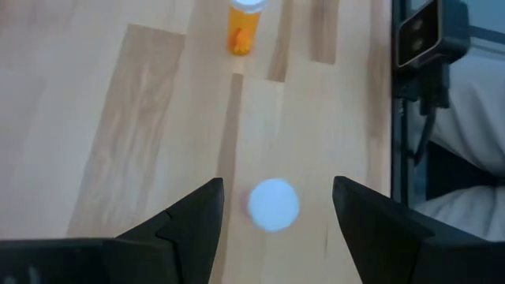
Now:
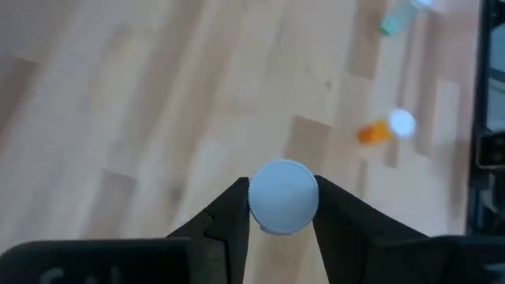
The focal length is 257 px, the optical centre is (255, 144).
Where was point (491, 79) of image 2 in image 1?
out of view
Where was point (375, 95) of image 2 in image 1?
out of view
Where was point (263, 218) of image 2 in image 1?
moved
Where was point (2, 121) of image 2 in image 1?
out of view
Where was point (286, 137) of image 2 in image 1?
[116, 53]
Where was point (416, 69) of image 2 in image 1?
out of view
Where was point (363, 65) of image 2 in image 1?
out of view
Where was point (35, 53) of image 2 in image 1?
out of view
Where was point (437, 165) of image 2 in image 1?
[346, 74]
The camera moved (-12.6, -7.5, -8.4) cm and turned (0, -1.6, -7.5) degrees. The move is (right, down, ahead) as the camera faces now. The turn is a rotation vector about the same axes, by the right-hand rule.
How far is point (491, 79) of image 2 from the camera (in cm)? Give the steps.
Match in image 1: out of view, so can't triangulate
Depth: about 34.1 cm
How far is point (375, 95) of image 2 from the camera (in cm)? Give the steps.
Match in image 1: out of view, so can't triangulate
Depth: about 31.0 cm
